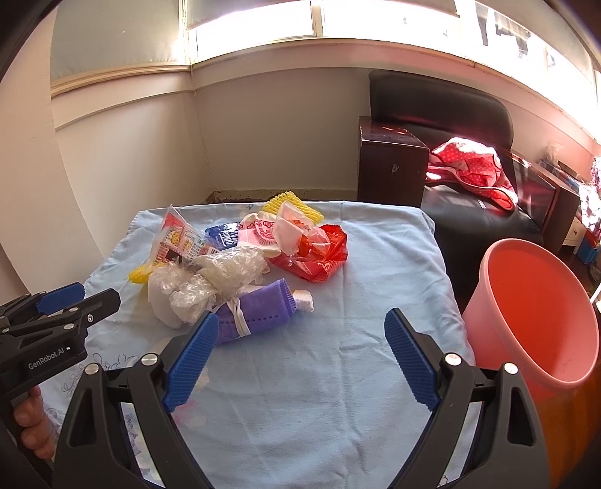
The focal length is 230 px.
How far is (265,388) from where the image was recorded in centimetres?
16.2

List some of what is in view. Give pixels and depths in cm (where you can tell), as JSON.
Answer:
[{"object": "pink bucket", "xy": [533, 312]}, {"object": "red wrapper", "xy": [319, 252], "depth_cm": 25.6}, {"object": "black sofa", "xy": [470, 211], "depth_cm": 58.1}, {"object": "red cloth", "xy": [470, 166], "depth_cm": 67.6}, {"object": "dark wooden cabinet", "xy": [391, 166], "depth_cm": 53.1}, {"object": "purple foam sleeve", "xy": [259, 314], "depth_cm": 19.0}]

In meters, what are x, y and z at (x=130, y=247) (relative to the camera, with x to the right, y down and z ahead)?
(-0.295, -0.001, 0.320)

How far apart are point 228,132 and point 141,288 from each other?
1.240m

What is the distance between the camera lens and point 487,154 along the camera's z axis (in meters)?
0.626

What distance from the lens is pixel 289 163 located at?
1.318 m

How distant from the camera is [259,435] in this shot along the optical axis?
5.03 inches

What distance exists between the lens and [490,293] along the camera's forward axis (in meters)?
0.159

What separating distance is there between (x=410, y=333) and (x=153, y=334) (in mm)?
242

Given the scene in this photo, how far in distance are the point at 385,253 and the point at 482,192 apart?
0.690m

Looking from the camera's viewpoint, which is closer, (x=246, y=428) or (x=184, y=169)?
(x=246, y=428)

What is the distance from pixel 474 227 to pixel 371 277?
1.777 feet

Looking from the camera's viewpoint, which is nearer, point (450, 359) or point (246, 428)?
point (450, 359)

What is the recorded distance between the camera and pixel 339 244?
0.261 metres

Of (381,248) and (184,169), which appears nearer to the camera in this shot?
(381,248)

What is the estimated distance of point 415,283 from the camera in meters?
0.237

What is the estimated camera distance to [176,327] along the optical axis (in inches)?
8.04

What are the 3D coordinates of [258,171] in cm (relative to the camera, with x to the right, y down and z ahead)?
(-26.8, -47.6, 138.0)
